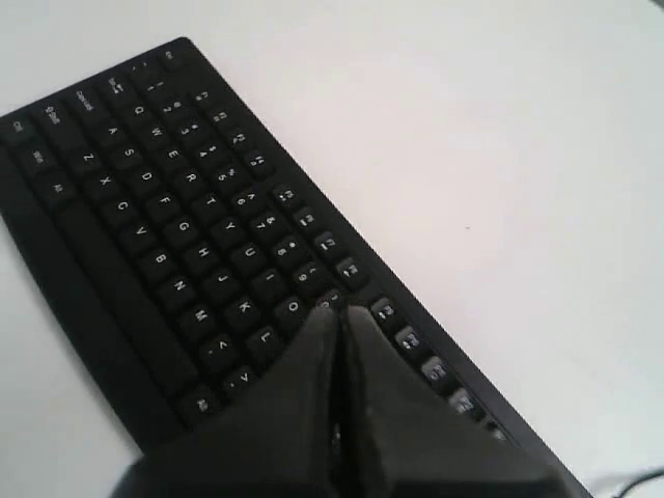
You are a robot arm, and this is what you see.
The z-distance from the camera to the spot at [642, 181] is 35 centimeters.
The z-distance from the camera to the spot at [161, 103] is 31 centimeters.
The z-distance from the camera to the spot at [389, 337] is 25 centimeters.
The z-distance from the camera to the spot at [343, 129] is 34 centimeters.
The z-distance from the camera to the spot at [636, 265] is 32 centimeters.
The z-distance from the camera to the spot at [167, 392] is 24 centimeters.
